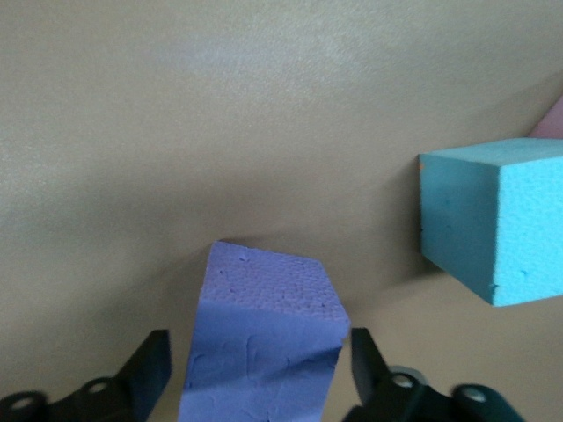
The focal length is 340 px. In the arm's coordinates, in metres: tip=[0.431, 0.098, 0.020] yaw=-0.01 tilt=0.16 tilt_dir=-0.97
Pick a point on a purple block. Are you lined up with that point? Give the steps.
Purple block: pixel (273, 323)
Spot straight below the gripper: (261, 336)
Gap right in the image ≈ 0.005 m
Gap up in the image ≈ 0.025 m
Image right, in the arm's axes = (cos(yaw), sin(yaw)) = (cos(-0.01), sin(-0.01)) = (1.000, -0.010)
Image up, in the arm's axes = (-sin(yaw), cos(yaw)) = (0.010, 1.000)
Move = gap right * image right + gap up * image up = 0.005 * (1.000, -0.010) + 0.025 * (0.010, 1.000) = (0.005, 0.025) m
Goal = tip + move = (0.431, 0.098) + (0.005, 0.025) = (0.436, 0.123) m
Length of the move = sqrt(0.005^2 + 0.025^2) = 0.025 m
Lined up (within 0.02 m)? 0.025 >= 0.02, so no
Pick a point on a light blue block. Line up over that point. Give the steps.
Light blue block: pixel (491, 197)
Spot straight below the gripper: (261, 336)
Gap right in the image ≈ 0.091 m
Gap up in the image ≈ 0.070 m
Image right, in the arm's axes = (cos(yaw), sin(yaw)) = (cos(-0.01), sin(-0.01)) = (1.000, -0.010)
Image up, in the arm's axes = (-sin(yaw), cos(yaw)) = (0.010, 1.000)
Move = gap right * image right + gap up * image up = 0.091 * (1.000, -0.010) + 0.070 * (0.010, 1.000) = (0.092, 0.069) m
Goal = tip + move = (0.431, 0.098) + (0.092, 0.069) = (0.523, 0.167) m
Length of the move = sqrt(0.092^2 + 0.069^2) = 0.115 m
Lined up to begin with (within 0.02 m)? 0.115 >= 0.02, so no
